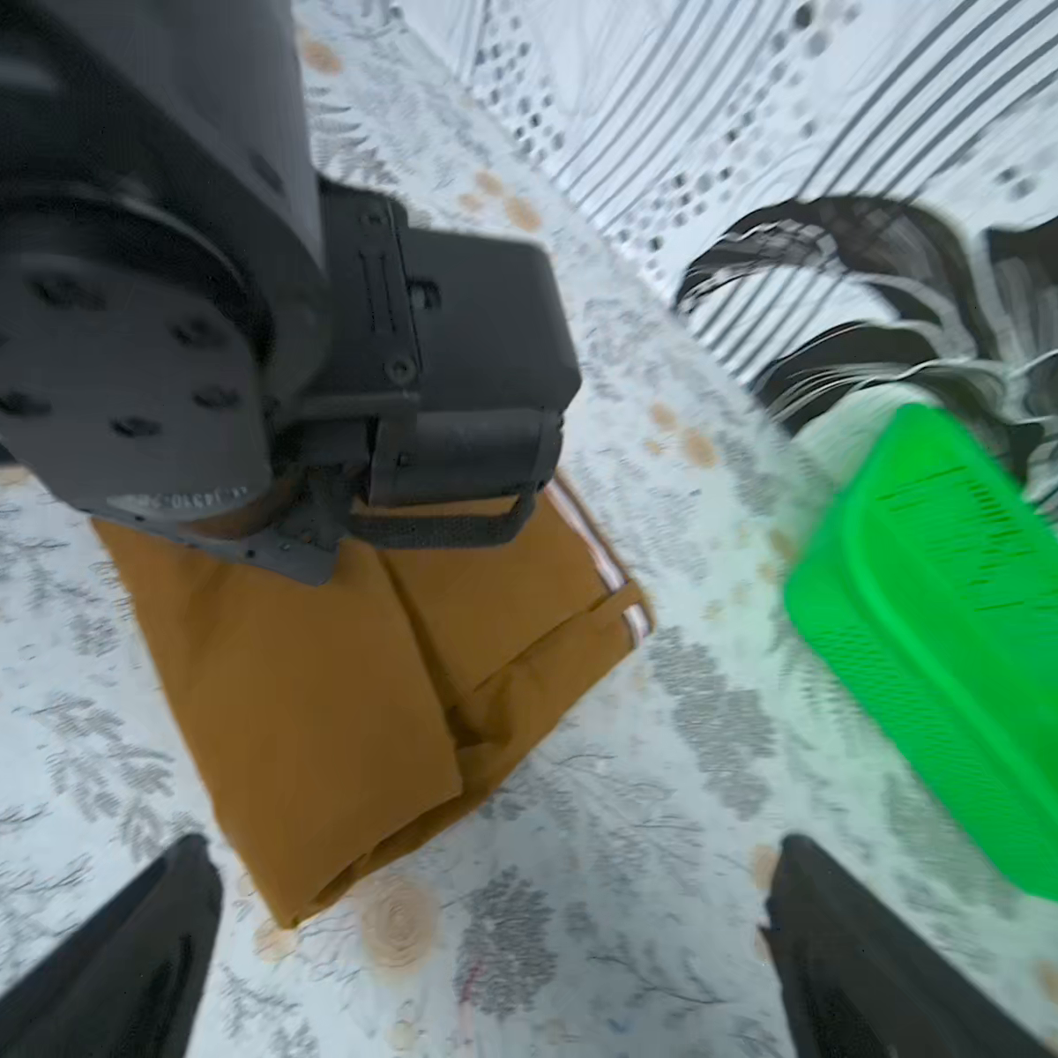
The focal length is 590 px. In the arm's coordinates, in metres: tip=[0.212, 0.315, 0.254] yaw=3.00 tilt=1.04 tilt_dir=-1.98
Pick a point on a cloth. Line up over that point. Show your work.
Cloth: pixel (363, 699)
Going straight down, the gripper lands at: (313, 881)
Error right in the image ≈ 0.011 m
Error up in the image ≈ 0.065 m
Image right, in the arm's axes = (cos(yaw), sin(yaw)) = (cos(3.00), sin(3.00)) = (-0.990, 0.141)
Image up, in the arm's axes = (-sin(yaw), cos(yaw)) = (-0.141, -0.990)
Move = error right · image right + error up · image up = 0.011 · (-0.990, 0.141) + 0.065 · (-0.141, -0.990) = (-0.020, -0.063) m
New position = tip + move = (0.212, 0.315) + (-0.020, -0.063) = (0.192, 0.252) m
Length of the move = √((-0.020)² + (-0.063)²) = 0.066 m
Lined up to begin with (within 0.02 m)? 0.066 ≥ 0.02, so no
